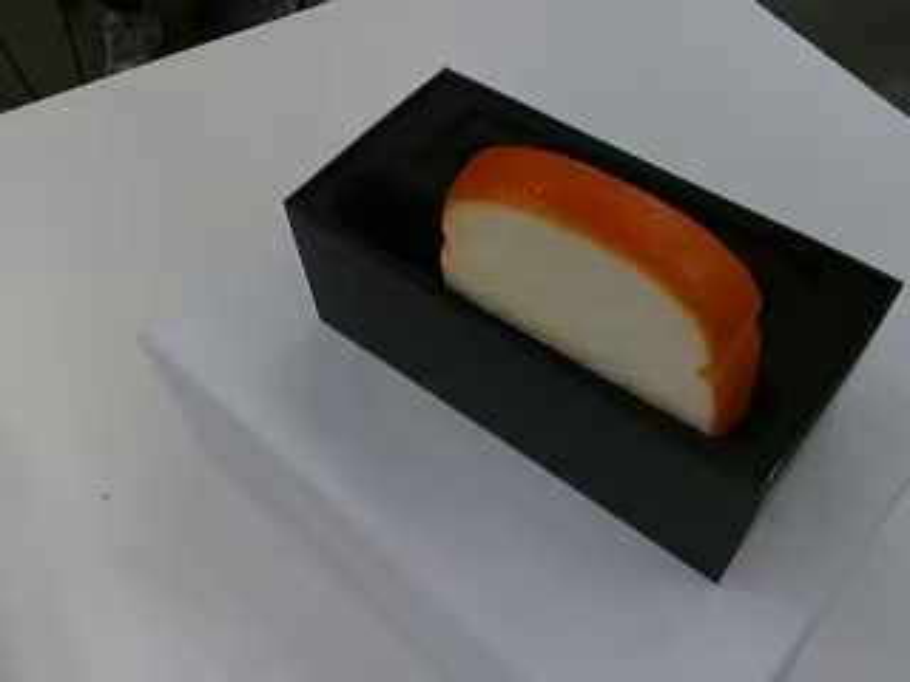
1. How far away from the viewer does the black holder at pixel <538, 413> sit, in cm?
About 30.1 cm.
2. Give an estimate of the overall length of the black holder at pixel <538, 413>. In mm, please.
About 191 mm.
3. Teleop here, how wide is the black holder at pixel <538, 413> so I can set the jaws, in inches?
About 4.6 in.
